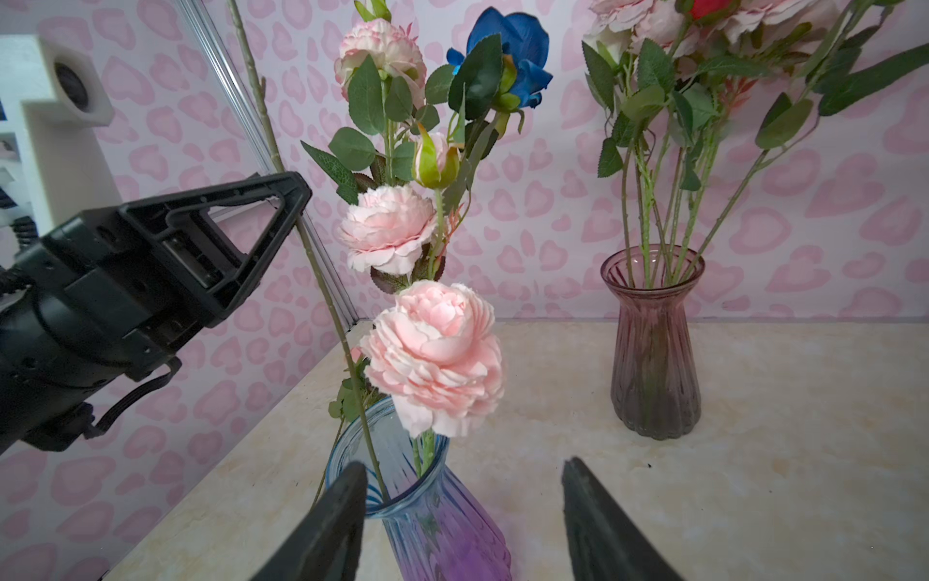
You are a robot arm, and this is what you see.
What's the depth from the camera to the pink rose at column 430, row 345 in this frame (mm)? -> 147mm
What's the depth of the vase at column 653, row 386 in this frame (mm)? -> 383mm
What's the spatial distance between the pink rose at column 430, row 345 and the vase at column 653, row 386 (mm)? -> 347mm
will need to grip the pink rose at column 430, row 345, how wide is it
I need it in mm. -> 69mm
